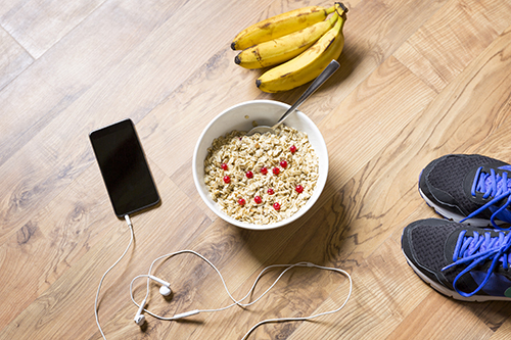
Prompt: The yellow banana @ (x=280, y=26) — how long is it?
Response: ~16.1 cm

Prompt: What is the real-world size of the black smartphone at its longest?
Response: ~13.5 cm

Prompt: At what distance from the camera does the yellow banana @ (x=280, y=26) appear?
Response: ~68.7 cm

